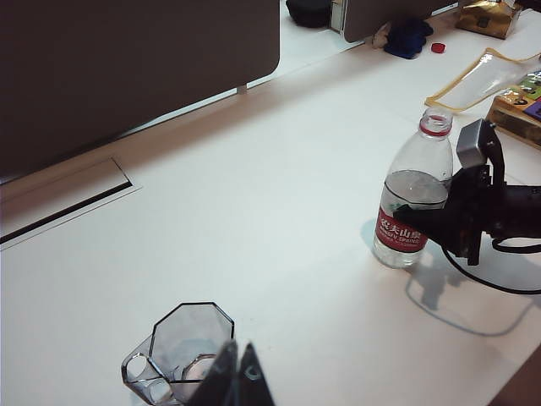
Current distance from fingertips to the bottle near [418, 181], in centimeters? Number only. 37.1
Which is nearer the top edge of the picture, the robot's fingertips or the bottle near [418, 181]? the bottle near [418, 181]
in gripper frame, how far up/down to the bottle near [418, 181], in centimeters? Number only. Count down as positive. 10.4
